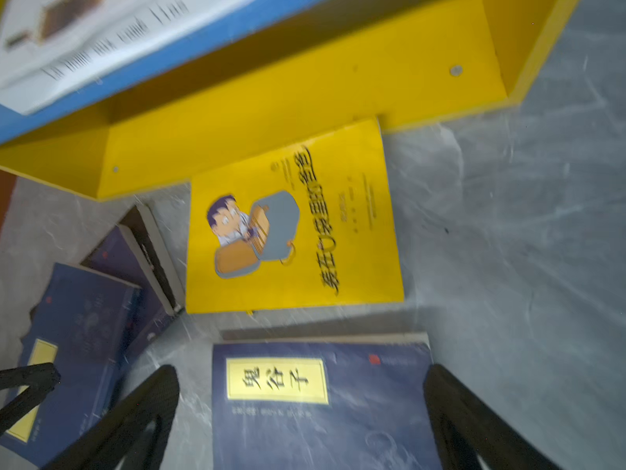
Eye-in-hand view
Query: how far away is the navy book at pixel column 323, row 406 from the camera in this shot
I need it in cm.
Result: Around 20.6 centimeters.
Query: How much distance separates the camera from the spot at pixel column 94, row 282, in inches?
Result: Close to 11.1 inches.
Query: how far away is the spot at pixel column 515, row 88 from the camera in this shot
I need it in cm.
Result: Roughly 20.3 centimeters from the viewpoint.
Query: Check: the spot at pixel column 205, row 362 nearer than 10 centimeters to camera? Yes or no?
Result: no
